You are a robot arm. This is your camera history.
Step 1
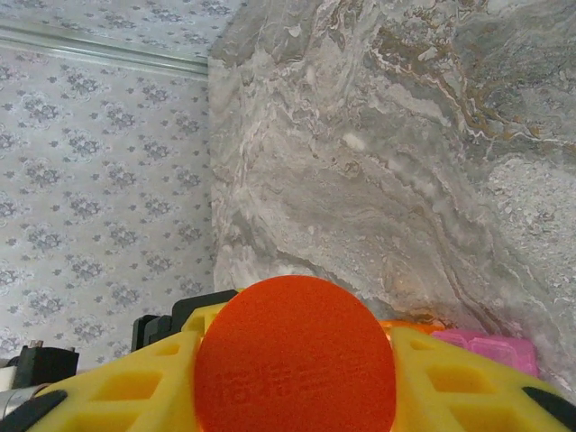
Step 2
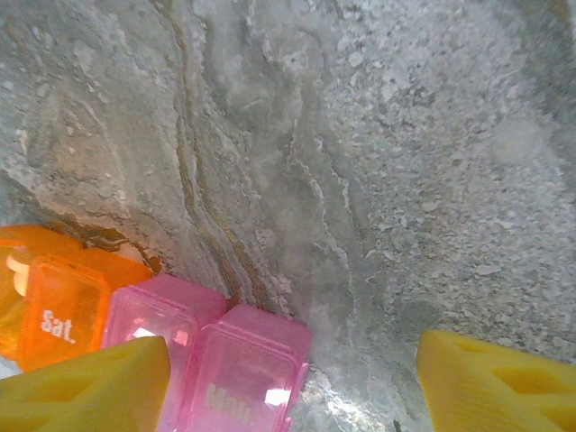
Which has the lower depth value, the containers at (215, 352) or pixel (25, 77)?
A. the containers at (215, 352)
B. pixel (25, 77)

A. the containers at (215, 352)

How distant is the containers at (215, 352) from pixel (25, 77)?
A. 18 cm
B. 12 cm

B. 12 cm

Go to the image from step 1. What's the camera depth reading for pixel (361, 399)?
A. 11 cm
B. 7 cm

B. 7 cm

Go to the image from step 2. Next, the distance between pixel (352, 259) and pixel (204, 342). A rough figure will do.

5 cm

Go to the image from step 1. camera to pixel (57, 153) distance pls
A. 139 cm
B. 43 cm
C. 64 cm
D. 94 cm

C. 64 cm

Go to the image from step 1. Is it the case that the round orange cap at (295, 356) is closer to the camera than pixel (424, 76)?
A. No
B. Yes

B. Yes

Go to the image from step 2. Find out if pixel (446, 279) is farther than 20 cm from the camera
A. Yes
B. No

B. No

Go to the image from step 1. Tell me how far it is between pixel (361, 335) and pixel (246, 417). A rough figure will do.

3 cm

